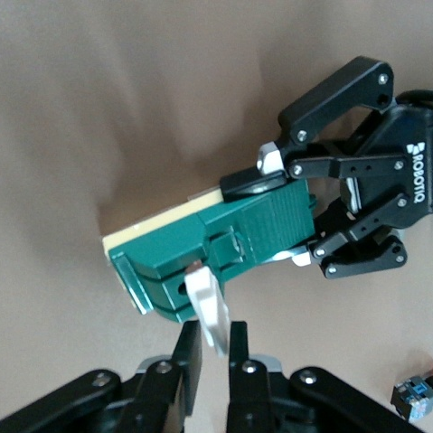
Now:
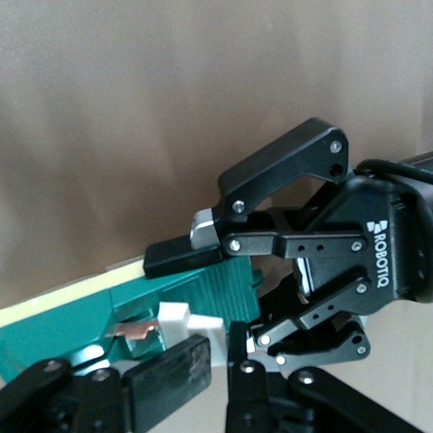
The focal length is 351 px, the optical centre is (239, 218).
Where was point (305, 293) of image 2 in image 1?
[354, 210]
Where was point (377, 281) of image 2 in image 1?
[414, 197]
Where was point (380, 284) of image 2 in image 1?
[416, 199]
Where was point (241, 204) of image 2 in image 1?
[304, 134]
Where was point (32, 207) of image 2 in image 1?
[130, 148]
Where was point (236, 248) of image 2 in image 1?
[298, 172]
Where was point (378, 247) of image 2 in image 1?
[416, 166]
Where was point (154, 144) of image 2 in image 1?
[223, 88]
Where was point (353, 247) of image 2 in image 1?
[396, 166]
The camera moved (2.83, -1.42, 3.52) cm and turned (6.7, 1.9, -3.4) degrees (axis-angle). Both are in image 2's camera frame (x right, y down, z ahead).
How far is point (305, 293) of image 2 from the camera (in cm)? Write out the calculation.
Match in image 1: (354, 210)
Lens distortion: small
With the camera's turn undone = (354, 210) rotated by (-6.7, -1.9, 3.4) degrees = (341, 257)
Shift in x = 341 - 305 = 36 px
Pixels from centre = 341 - 239 = 102 px
Depth = (focal length × move right - pixels from centre × move ahead) / shift = (351 × 2.83 - 102 × 3.52) / 36 = (993.33 - 359.04) / 36 = 634.29 / 36 = 17.6 cm
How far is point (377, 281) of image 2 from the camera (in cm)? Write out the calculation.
Match in image 1: (414, 197)
Lens distortion: small
With the camera's turn undone = (414, 197) rotated by (-6.7, -1.9, 3.4) degrees = (400, 248)
Shift in y = 248 - 281 = -33 px
Pixels from centre = 248 - 218 = 30 px
Depth = (focal length × move down - pixels from centre × move ahead) / shift = (351 × (-1.42) - 30 × 3.52) / (-33) = (-498.42 - 105.6) / (-33) = -604.02 / (-33) = 18.3 cm
